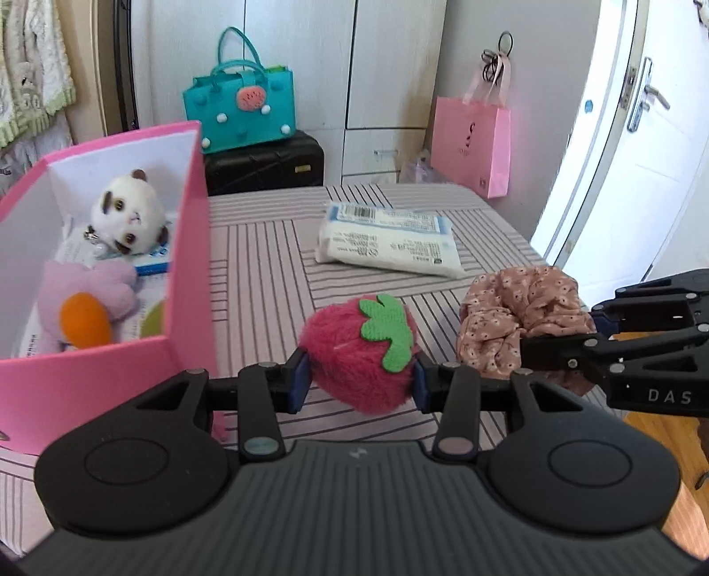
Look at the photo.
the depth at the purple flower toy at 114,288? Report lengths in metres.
That's 0.200 m.

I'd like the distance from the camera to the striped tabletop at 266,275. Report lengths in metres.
0.280 m, roughly.

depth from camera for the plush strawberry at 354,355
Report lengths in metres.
About 0.117 m.

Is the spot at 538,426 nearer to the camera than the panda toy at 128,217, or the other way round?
The spot at 538,426 is closer.

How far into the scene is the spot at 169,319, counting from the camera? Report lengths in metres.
Close to 0.104 m.

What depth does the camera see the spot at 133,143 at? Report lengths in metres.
The depth is 0.261 m.

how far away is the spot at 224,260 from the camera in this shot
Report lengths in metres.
It's roughly 0.289 m from the lens.

